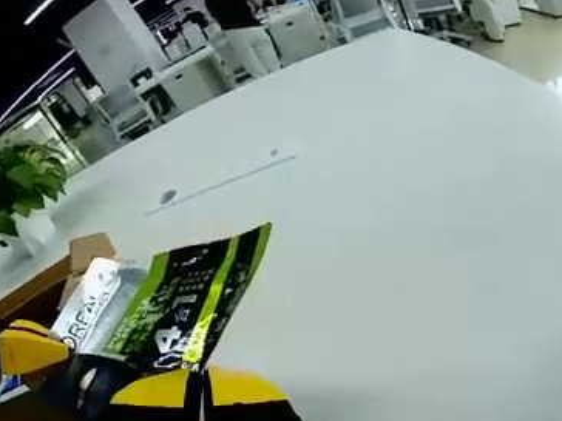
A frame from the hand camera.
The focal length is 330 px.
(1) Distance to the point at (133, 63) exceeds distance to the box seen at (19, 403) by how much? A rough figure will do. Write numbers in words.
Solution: Four thousand four hundred seventy-eight millimetres
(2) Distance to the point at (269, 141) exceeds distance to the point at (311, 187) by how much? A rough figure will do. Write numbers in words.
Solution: One hundred sixty millimetres
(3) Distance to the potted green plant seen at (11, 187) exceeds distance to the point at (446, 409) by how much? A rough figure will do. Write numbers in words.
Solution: Four hundred two millimetres
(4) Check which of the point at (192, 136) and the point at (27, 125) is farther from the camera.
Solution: The point at (27, 125)
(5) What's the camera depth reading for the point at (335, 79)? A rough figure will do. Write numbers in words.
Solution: Seven hundred two millimetres
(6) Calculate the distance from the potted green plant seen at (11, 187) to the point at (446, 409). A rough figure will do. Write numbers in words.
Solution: Eight hundred fifty-nine millimetres
